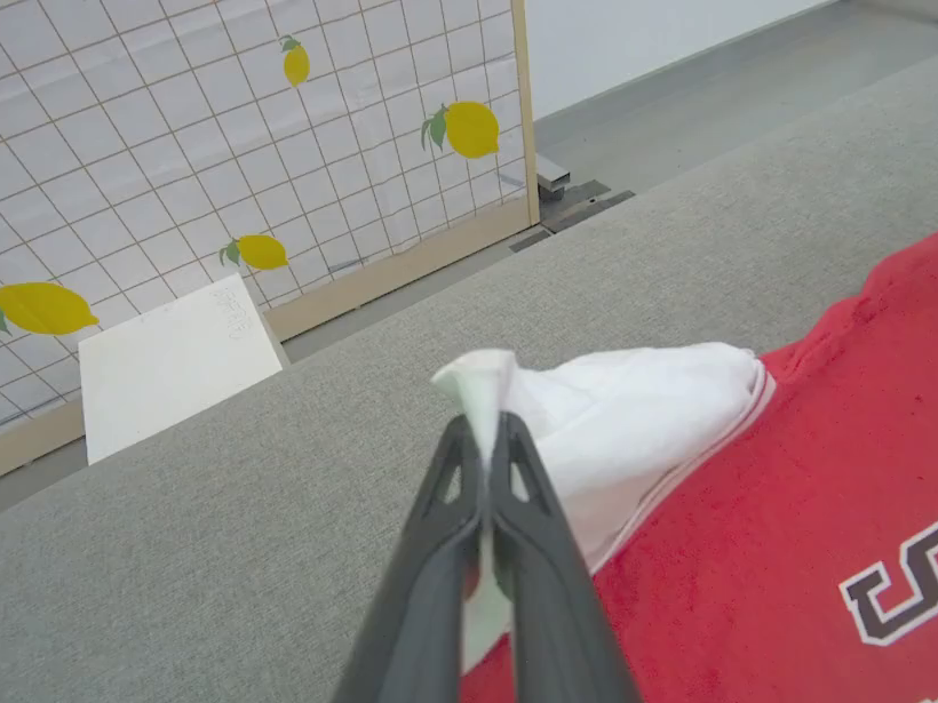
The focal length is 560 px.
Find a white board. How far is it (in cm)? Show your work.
Location: (174, 367)
Edges: (82, 404), (263, 318)
Span in pixels = √((263 - 82)² + (404 - 318)²) = 200 px
True span ≈ 22.8 cm
Depth = focal length · true span / span in pixels = 560 · 22.8 / 200 = 63.8 cm
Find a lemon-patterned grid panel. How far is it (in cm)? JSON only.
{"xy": [76, 173], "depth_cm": 58.7}
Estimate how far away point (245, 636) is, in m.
0.212
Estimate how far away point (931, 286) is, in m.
0.257
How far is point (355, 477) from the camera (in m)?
0.251
